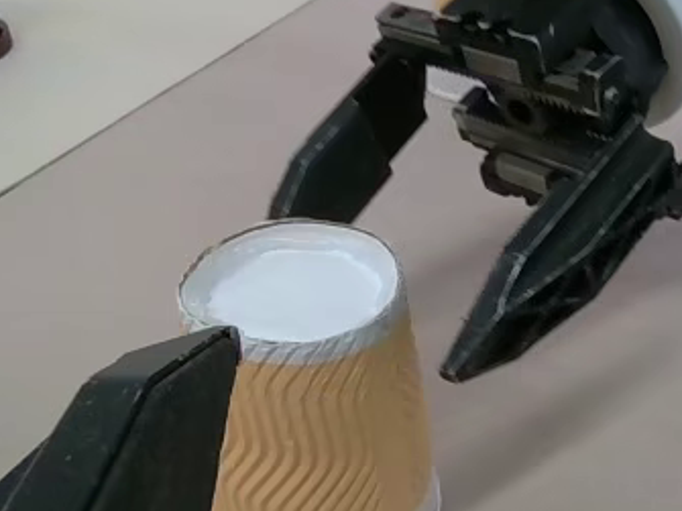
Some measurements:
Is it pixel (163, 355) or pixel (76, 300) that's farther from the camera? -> Pixel (76, 300)
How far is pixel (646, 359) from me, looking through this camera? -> Approx. 28.3 cm
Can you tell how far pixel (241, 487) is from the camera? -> Approx. 19.5 cm
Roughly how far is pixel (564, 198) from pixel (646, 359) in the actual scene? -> Approx. 11.5 cm
